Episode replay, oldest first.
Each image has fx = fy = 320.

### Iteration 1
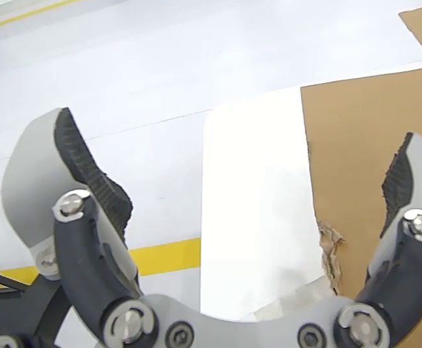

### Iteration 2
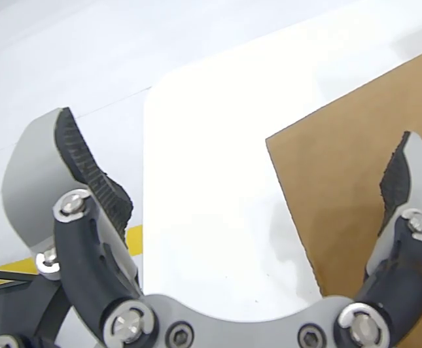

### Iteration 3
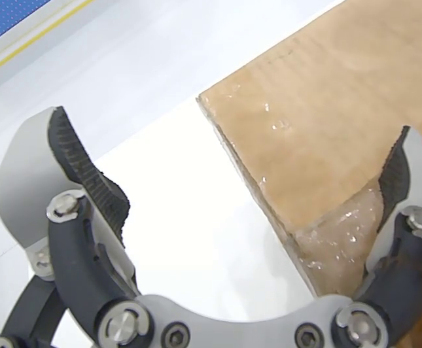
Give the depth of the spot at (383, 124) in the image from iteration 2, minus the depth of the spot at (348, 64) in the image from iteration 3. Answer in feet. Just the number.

-0.1

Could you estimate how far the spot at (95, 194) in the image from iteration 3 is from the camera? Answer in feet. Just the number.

0.3

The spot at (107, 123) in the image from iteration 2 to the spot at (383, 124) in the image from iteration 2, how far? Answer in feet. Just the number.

4.7

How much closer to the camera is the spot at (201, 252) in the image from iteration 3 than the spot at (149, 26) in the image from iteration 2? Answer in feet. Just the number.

4.1

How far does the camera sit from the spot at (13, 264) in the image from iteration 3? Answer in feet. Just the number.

4.6

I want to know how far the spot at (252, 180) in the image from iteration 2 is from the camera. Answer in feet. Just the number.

1.0

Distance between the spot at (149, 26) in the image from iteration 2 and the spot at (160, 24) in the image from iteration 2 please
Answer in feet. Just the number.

0.2

